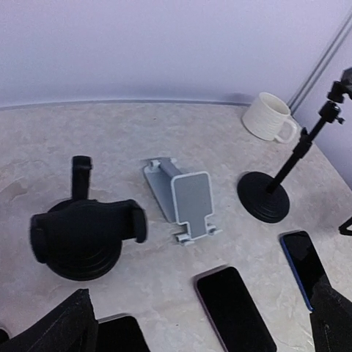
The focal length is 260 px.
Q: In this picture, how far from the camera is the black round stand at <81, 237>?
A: Approximately 15.7 centimeters
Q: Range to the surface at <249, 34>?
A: Approximately 54.3 centimeters
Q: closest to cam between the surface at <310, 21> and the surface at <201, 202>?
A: The surface at <201, 202>
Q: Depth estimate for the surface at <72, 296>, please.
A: Approximately 8.7 centimeters
